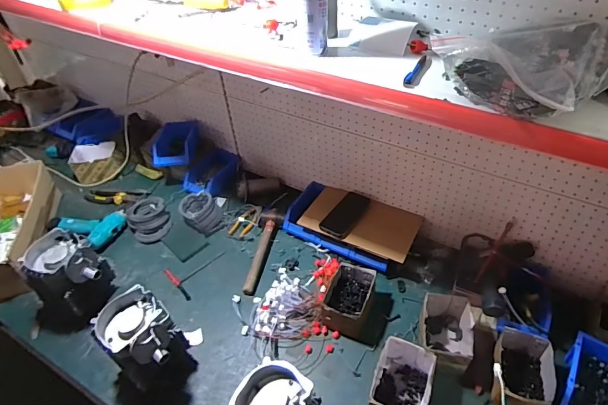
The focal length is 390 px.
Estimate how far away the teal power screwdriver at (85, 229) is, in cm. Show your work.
Opposite edges: (53, 226), (125, 217)
Actual size across the line of sight ~ 22.1 cm
Apparent size = sqrt((125 - 53)**2 + (226 - 217)**2) = 73 px
Depth = focal length * actual size / apparent size = 390 * 22.1 / 73 = 118.1 cm
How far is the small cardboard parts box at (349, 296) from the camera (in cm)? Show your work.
Opposite edges: (361, 267), (340, 334)
Actual size across the line of sight ~ 17.8 cm
Apparent size = sqrt((361 - 340)**2 + (334 - 267)**2) = 70 px
Depth = focal length * actual size / apparent size = 390 * 17.8 / 70 = 99.2 cm
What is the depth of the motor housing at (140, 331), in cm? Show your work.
Opposite edges: (118, 294), (191, 372)
Actual size across the line of sight ~ 22.6 cm
Apparent size = sqrt((191 - 118)**2 + (372 - 294)**2) = 107 px
Depth = focal length * actual size / apparent size = 390 * 22.6 / 107 = 82.4 cm
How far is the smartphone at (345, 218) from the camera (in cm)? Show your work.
Opposite edges: (363, 195), (328, 234)
Actual size across the line of sight ~ 15.6 cm
Apparent size = sqrt((363 - 328)**2 + (234 - 195)**2) = 52 px
Depth = focal length * actual size / apparent size = 390 * 15.6 / 52 = 117.0 cm
